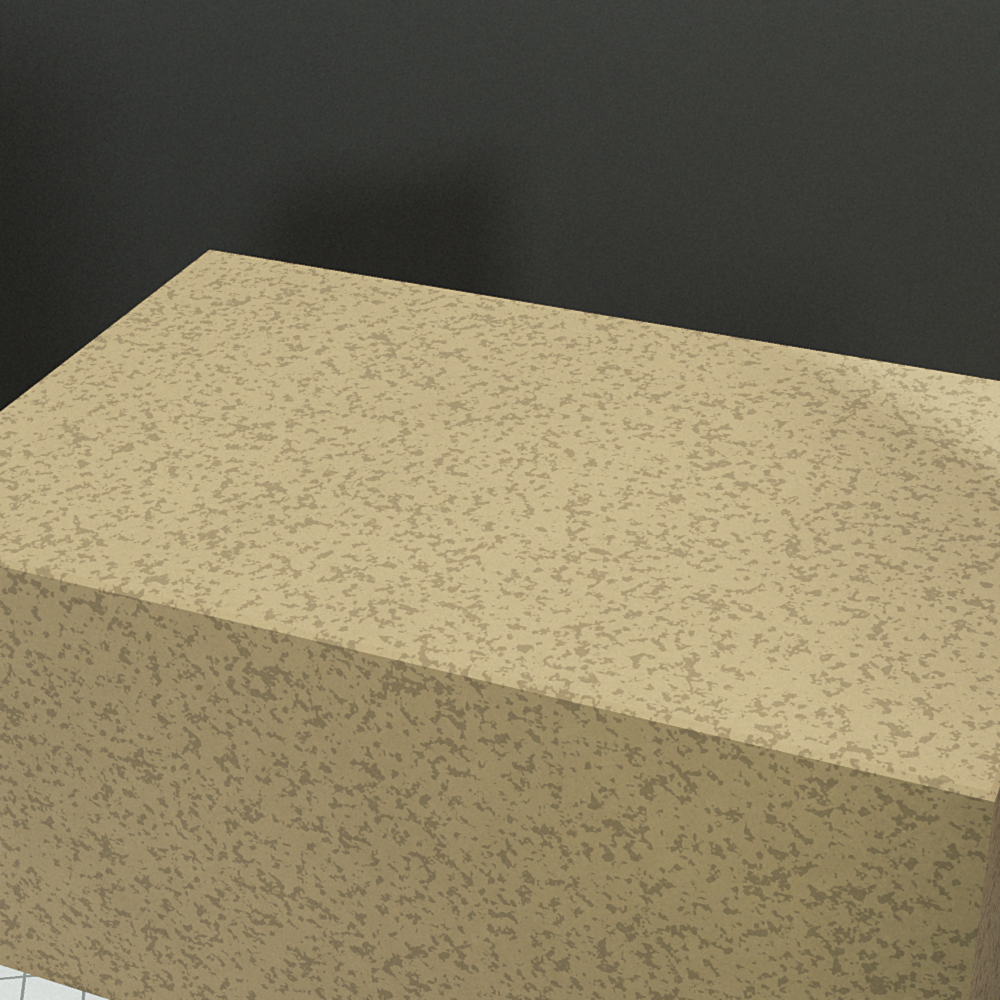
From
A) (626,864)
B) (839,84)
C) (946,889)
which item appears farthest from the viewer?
(839,84)

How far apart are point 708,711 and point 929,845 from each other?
33 mm

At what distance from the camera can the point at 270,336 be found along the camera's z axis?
37.1 centimetres

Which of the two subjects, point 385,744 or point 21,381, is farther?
point 21,381

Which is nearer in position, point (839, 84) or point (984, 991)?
point (984, 991)

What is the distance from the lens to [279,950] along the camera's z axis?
0.328 metres

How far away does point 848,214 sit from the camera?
0.770 m

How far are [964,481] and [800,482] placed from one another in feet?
0.084

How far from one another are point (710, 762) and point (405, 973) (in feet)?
0.241

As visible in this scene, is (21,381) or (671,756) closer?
(671,756)

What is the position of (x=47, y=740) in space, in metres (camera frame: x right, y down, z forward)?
(-0.072, 0.038, 0.325)

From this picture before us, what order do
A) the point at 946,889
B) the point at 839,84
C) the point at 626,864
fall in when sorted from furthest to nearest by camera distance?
the point at 839,84 → the point at 626,864 → the point at 946,889

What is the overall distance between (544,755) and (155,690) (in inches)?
2.51

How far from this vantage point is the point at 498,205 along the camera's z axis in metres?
0.752

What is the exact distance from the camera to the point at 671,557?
306 mm

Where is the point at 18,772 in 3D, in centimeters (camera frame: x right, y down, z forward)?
(-7.8, 4.4, 33.2)

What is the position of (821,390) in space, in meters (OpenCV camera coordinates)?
(0.055, -0.019, 0.349)

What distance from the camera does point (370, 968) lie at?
32.1cm

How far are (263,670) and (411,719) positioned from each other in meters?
0.024

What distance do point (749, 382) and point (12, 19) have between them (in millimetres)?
429

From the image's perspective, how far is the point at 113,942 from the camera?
1.128 feet

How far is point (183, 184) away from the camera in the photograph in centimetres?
73.5

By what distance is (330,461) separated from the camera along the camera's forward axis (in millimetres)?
332
